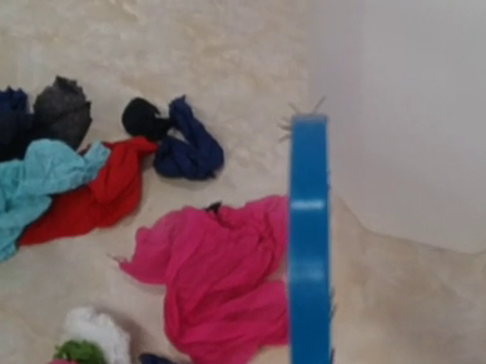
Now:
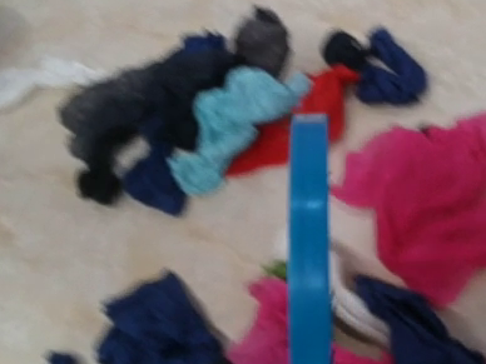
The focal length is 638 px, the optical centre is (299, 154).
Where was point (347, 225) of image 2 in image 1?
[138, 301]
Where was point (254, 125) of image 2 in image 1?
[50, 196]
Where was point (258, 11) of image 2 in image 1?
[60, 81]
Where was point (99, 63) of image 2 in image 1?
out of view
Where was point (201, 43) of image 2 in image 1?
[1, 98]
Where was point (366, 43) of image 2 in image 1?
[167, 112]
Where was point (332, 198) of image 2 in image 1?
[124, 274]
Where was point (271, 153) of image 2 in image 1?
[65, 224]
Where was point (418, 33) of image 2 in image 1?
[218, 105]
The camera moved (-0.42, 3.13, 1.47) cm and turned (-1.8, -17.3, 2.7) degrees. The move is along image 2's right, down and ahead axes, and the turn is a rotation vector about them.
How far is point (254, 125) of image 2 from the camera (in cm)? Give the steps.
Same point in image 1: (50, 196)
Lens distortion: too large to triangulate
Depth ≈ 35.1 cm
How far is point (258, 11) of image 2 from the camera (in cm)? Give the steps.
Same point in image 1: (60, 81)
Lens distortion: too large to triangulate
Depth ≈ 35.6 cm
